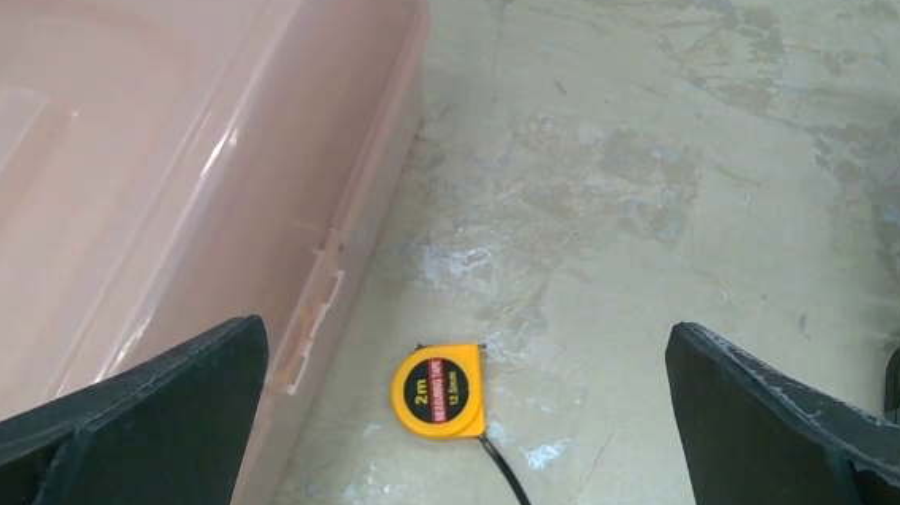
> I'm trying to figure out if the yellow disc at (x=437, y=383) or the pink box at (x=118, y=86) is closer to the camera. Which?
The pink box
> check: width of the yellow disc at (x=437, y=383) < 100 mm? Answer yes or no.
Yes
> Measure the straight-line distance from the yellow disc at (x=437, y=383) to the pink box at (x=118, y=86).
9.4 in
